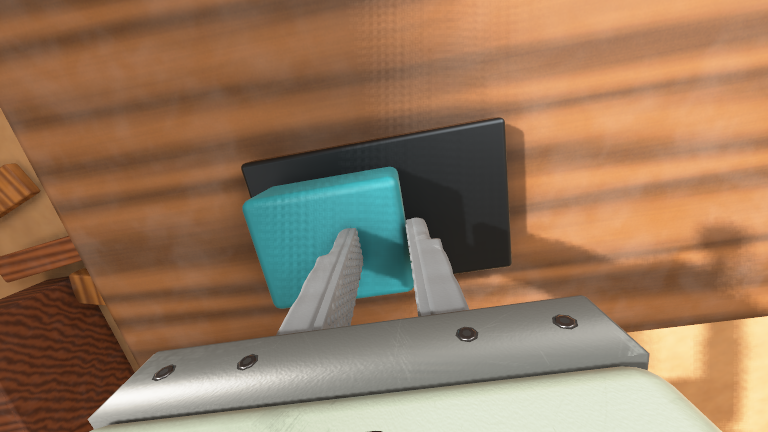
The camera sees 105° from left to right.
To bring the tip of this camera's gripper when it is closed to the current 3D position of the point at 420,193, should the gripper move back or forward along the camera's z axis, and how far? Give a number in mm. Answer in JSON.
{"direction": "forward", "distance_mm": 41}

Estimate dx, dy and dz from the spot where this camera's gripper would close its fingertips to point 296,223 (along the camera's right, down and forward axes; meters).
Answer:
(-0.054, -0.011, -0.002)

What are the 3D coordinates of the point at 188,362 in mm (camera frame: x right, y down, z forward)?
(-48, 36, 72)

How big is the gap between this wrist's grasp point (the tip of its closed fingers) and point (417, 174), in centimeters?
6.4

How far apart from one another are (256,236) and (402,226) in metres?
0.09

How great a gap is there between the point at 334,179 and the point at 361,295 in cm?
8.1

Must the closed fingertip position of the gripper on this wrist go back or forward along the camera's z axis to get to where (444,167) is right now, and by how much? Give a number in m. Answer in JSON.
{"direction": "forward", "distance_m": 0.034}

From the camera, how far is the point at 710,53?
0.699 ft

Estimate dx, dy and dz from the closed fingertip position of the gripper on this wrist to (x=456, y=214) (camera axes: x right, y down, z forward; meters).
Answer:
(0.056, -0.017, 0.045)

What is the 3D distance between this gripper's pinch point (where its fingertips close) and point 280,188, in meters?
0.08

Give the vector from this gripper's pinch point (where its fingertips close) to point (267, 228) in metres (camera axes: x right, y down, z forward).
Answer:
(-0.073, -0.008, 0.000)

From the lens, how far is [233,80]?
22.8 cm

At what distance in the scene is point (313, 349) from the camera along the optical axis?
0.07 metres

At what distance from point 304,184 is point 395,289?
95 millimetres

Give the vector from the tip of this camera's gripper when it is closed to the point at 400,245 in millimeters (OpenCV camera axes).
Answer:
(10, 3, 1)

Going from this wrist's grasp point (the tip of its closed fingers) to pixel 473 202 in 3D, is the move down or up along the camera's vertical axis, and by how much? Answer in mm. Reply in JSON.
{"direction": "up", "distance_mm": 26}

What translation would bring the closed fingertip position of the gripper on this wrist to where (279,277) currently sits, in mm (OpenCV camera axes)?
(-69, 25, 10)

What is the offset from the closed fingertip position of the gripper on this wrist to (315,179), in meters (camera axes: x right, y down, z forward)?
(-0.051, -0.043, 0.033)

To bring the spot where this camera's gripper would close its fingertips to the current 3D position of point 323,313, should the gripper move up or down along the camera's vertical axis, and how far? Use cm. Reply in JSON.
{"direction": "down", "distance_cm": 1.8}

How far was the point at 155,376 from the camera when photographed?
6.9cm
